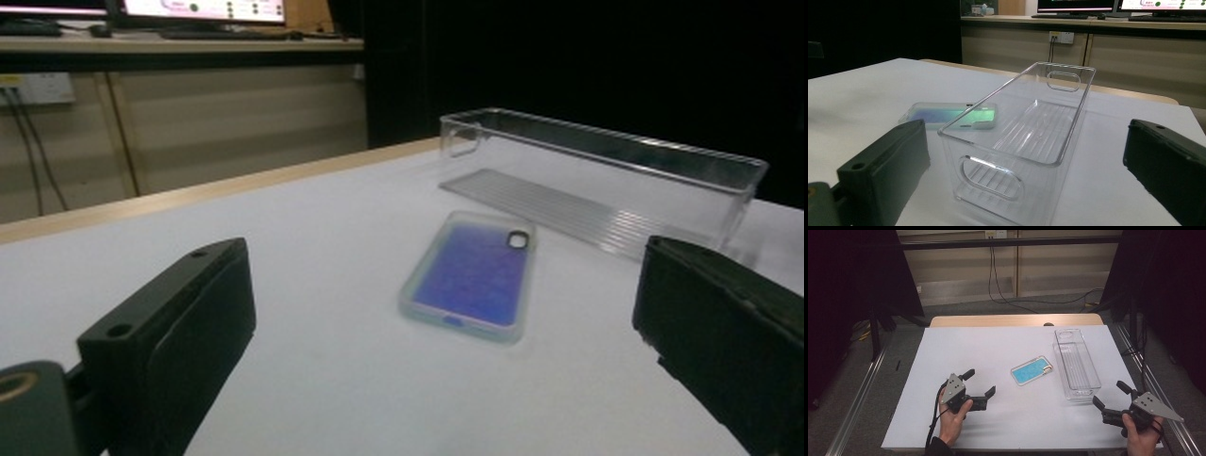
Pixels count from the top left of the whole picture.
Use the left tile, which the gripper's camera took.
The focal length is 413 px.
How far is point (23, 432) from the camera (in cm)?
4.5
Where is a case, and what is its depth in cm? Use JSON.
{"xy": [473, 276], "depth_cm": 28.8}
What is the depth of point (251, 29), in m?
1.645
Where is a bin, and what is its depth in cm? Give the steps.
Position in the image: (606, 179)
Opposite edges: (440, 158), (742, 218)
Size in pixels = √((742 − 440)² + (218 − 158)²) = 308 px
Real size ≈ 24.5 cm
Distance = focal length × real size / size in pixels = 413 × 24.5 / 308 = 32.9 cm
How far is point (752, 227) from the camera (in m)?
0.386
